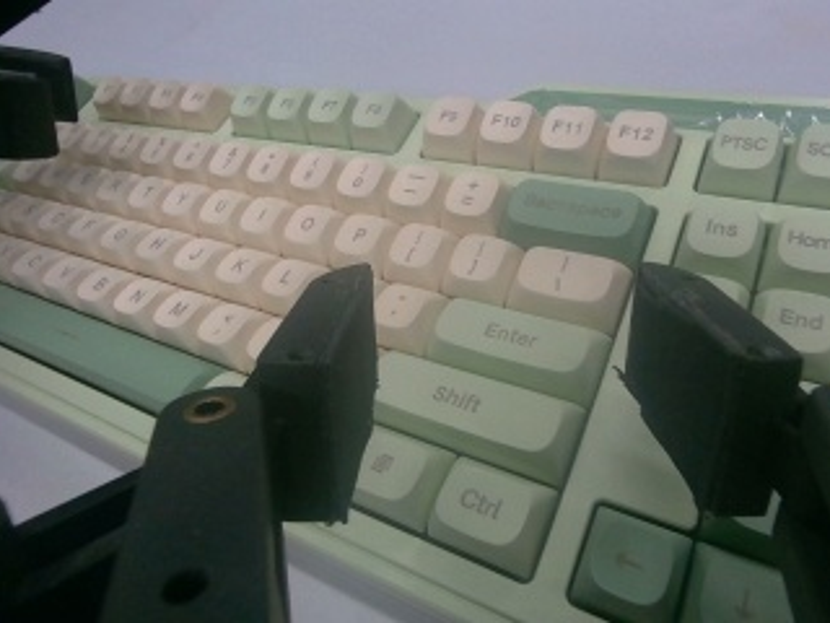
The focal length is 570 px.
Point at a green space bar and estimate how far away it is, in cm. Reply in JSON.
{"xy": [110, 356], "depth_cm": 16.0}
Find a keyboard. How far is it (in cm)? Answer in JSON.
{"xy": [118, 260], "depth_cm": 18.7}
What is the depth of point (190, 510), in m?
0.054
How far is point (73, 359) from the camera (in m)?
0.163
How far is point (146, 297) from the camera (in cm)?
16.9
